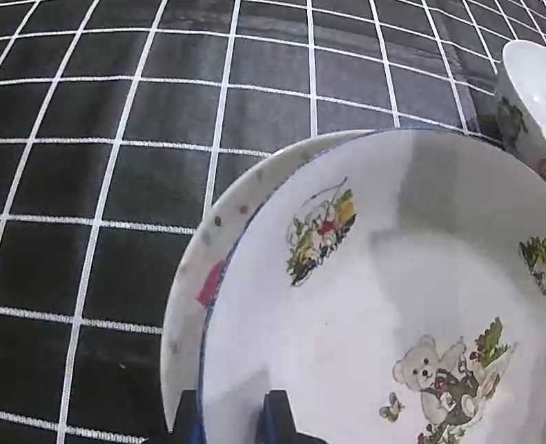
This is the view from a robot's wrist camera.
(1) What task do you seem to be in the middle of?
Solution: I seem to be stacking or unstacking dishes, though one frame can't confirm which.
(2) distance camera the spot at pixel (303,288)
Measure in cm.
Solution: 14.8 centimeters
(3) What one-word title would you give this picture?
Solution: Tableware
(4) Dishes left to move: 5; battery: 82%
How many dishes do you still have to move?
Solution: 5 dishes
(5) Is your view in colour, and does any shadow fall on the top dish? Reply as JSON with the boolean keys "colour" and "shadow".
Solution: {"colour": true, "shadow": true}
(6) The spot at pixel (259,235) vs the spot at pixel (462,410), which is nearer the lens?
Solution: the spot at pixel (259,235)
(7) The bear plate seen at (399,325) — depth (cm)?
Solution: 16.2 centimeters
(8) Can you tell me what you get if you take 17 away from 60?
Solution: Taking 17 away from 60 leaves 43.
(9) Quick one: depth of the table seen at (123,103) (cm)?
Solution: 22.7 centimeters
